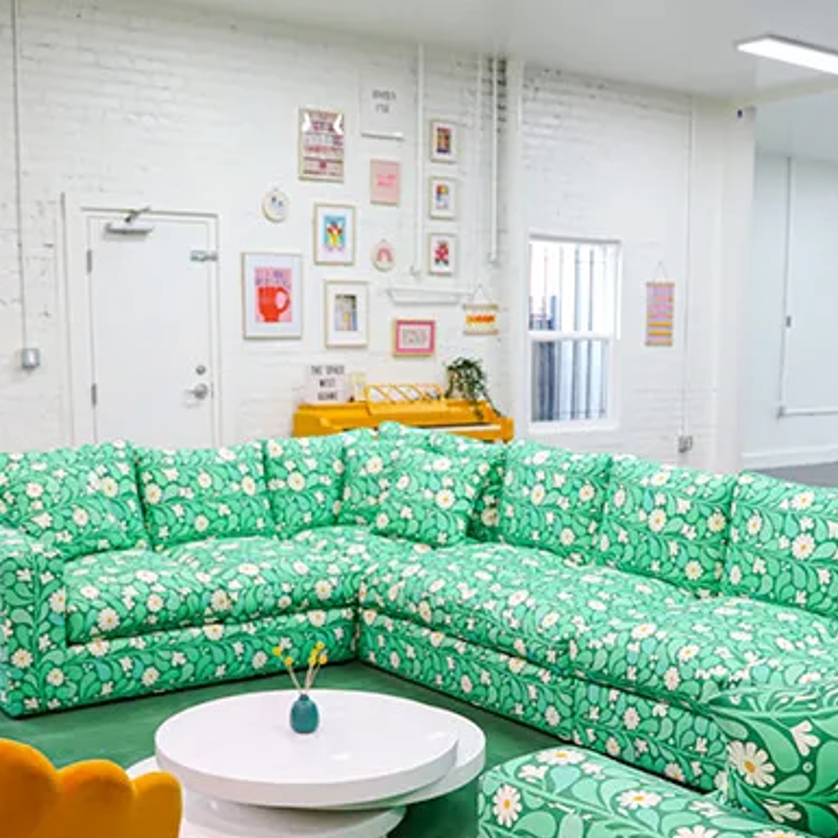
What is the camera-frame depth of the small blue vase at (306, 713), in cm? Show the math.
Edges: (304, 692), (304, 734)
Actual size across the view ≈ 11.4 cm
Size in the image = 734 - 692 = 42 px
Focal length ≈ 1300 px
Distance = focal length * actual size / size in the image = 1300 * 11.4 / 42 = 352.9 cm
